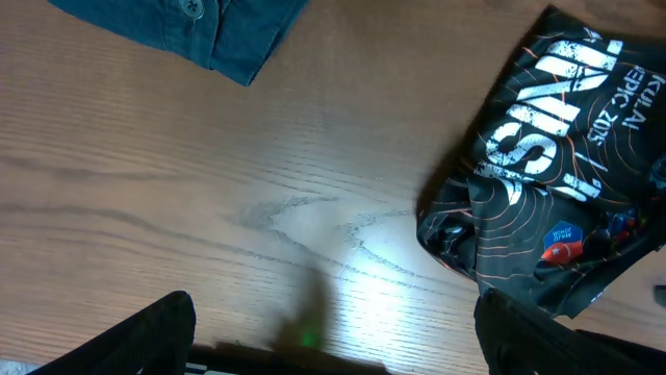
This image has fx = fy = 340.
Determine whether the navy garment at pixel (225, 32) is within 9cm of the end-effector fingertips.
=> No.
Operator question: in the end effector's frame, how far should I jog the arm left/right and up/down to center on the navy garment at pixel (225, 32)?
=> 7.7cm to the left; 6.6cm up.
